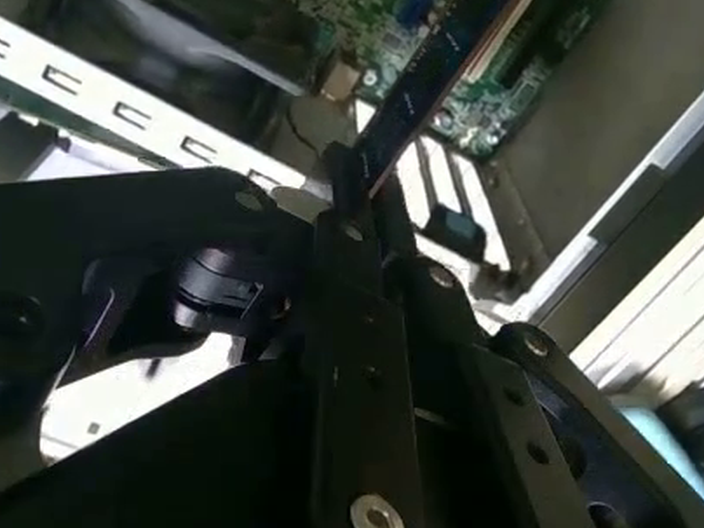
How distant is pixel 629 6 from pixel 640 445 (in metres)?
0.278

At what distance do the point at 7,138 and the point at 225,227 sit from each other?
294 mm

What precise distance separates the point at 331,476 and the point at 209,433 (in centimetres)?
1.6

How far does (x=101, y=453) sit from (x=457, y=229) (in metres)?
0.204

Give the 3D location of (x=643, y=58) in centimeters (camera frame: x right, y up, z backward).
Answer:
(12.5, 8.8, -29.2)

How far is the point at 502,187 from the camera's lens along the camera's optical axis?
357 mm

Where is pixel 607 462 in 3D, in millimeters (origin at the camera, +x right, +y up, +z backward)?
(36, -28, -100)

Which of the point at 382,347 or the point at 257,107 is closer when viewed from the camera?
the point at 382,347

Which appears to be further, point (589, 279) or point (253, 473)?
point (589, 279)

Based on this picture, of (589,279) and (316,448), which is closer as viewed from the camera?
(316,448)

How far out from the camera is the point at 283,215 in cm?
11.5

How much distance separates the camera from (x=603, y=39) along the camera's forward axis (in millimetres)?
327

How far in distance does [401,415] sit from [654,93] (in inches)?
9.60

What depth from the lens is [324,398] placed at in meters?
0.076

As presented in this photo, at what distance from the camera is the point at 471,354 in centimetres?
9.7

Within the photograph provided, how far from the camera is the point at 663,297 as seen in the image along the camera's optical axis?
1.491 ft

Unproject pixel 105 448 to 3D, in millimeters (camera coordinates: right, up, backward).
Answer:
(-24, -18, -68)

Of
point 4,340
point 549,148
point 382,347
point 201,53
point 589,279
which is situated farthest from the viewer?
point 549,148

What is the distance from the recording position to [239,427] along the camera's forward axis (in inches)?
3.08

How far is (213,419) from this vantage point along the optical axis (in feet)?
0.254

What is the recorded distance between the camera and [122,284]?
0.091m

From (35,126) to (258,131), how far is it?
200 mm

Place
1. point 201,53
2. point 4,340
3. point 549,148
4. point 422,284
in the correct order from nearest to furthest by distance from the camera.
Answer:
1. point 4,340
2. point 422,284
3. point 201,53
4. point 549,148
